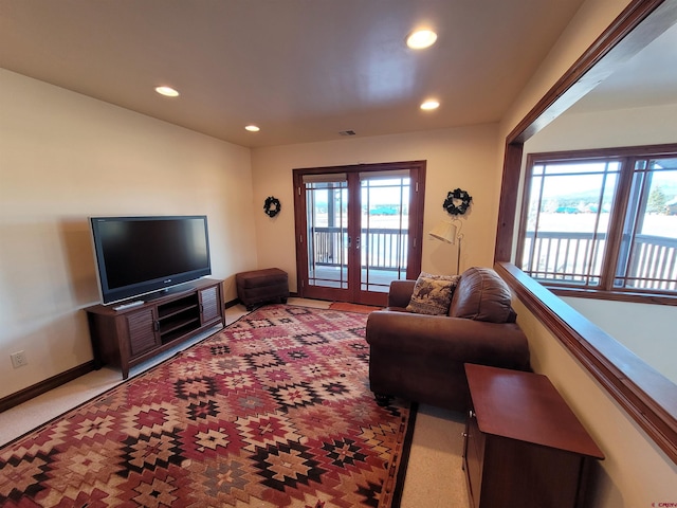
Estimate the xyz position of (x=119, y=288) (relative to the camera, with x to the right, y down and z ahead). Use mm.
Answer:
(-1891, 296, 2297)

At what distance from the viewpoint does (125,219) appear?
2.33 metres

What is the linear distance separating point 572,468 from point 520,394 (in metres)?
0.30

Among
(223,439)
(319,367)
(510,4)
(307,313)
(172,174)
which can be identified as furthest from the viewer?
(307,313)

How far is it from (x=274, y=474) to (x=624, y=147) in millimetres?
4381

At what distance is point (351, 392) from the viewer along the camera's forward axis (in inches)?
82.9

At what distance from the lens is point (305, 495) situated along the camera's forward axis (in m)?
1.33

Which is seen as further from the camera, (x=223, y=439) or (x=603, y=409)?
(x=223, y=439)

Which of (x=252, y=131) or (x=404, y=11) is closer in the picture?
(x=404, y=11)

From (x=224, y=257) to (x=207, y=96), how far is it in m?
2.19

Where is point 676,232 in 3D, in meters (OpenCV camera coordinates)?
(3.52, -0.23, 2.78)

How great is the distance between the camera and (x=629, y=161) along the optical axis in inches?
114

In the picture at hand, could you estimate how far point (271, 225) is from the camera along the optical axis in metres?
4.40

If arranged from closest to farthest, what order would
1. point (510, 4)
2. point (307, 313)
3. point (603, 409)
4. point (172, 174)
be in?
point (603, 409) < point (510, 4) < point (172, 174) < point (307, 313)

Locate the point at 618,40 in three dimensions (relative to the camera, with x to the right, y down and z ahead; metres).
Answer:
(1.12, -0.85, 1.07)

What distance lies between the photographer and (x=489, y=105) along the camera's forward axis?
261cm

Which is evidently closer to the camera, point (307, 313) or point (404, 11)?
point (404, 11)

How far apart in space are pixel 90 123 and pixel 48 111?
0.28m

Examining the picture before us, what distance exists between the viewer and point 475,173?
10.9ft

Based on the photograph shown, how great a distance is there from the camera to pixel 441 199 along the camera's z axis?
3506 millimetres

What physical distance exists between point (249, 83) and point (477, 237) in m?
3.02

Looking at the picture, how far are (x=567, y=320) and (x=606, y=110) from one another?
2.93 metres

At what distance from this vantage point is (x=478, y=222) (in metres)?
3.38
